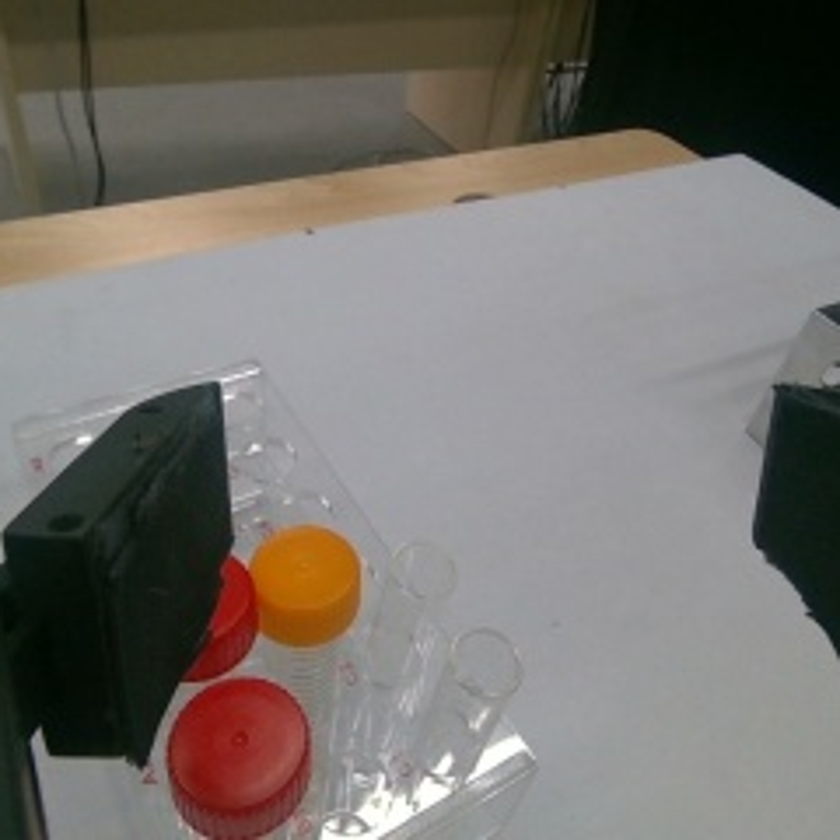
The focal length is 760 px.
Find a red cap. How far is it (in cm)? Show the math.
Location: (239, 754)
Edges: (166, 759), (309, 759)
Span in the image = 309 - 166 = 143 px
Physical span: about 2.0 cm
Distance = focal length * physical span / span in the image = 760 * 2.0 / 143 = 10.6 cm
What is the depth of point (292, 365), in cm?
36.7
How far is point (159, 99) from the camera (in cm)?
217.8
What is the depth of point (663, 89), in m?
1.33
